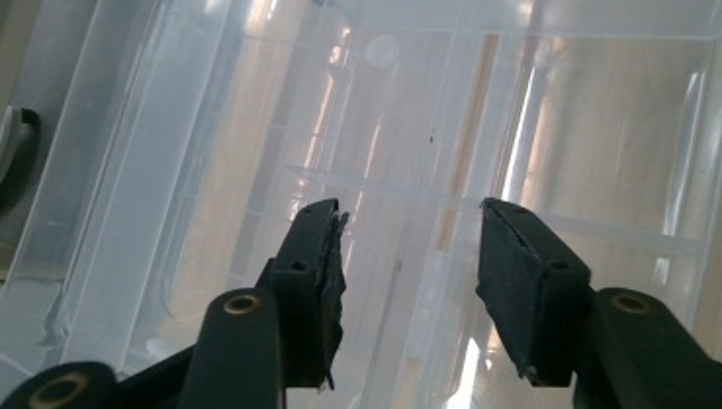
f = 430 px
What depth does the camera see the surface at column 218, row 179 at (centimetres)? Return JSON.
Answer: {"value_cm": 39.2}
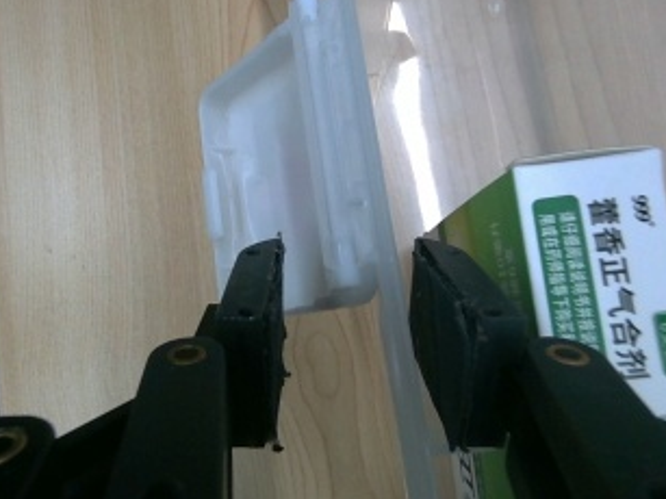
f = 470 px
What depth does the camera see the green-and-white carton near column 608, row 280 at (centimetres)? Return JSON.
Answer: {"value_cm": 8.8}
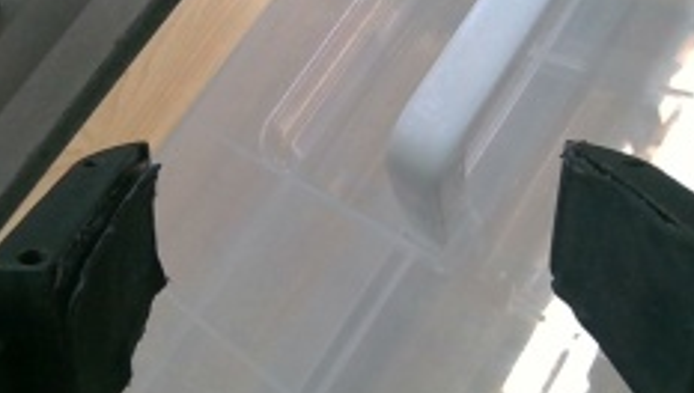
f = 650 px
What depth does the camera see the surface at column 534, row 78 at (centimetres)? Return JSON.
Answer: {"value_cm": 37.5}
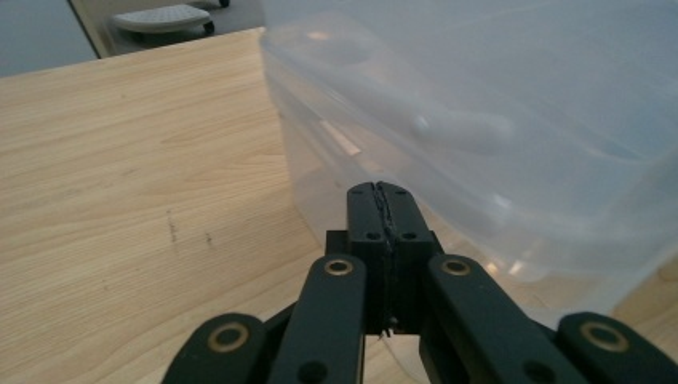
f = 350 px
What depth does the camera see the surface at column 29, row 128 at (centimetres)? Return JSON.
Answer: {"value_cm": 30.2}
